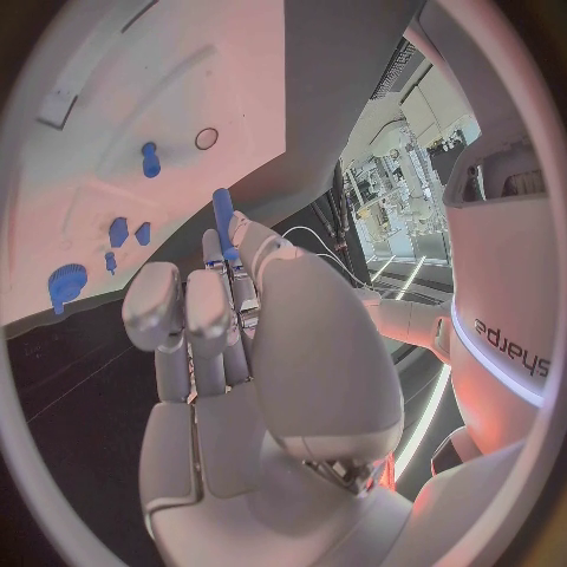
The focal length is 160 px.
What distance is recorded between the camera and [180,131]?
9.1cm

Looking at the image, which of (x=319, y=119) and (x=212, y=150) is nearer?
(x=212, y=150)

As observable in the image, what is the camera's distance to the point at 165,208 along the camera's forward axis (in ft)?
0.53

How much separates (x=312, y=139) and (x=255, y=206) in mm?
177

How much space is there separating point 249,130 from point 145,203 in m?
0.13

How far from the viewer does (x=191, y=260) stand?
0.40 metres

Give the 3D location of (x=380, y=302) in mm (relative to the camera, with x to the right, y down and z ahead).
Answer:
(276, 44, 377)

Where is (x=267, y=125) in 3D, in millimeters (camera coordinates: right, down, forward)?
(-12, -140, 145)

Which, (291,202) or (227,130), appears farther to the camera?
(291,202)

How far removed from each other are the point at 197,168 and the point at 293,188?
10.87 inches

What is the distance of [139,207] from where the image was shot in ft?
0.41

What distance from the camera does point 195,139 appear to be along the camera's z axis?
0.11 meters

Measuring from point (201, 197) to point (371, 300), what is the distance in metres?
0.43

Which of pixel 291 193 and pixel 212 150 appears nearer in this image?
pixel 212 150

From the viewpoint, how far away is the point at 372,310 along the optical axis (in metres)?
0.38

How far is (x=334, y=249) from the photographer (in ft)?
2.19

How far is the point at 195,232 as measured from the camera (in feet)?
0.93

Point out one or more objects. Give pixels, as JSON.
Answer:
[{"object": "blue peg", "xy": [222, 212]}]
